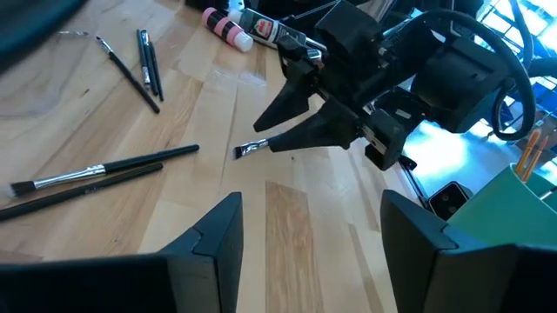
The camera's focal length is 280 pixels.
camera to the surface at (473, 224) distance pls
Reply in plain English. -> I'd say 22 cm.
how far is it the surface at (152, 85) to the surface at (177, 72)
Reply in plain English. -> Somewhere around 6 cm.
Does the camera see the surface at (382, 115) at a greater distance than the surface at (152, 85)? (yes/no) -> no
Which is closer to the camera if you compare the surface at (177, 72) and the surface at (281, 262)? Reply in plain English. -> The surface at (281, 262), it seems.
Tell me the distance from the camera to the surface at (338, 249). Reply in plain English. -> About 25 cm.
Tell me the distance from the camera to the surface at (57, 26). Reply in plain English. -> Around 31 cm.
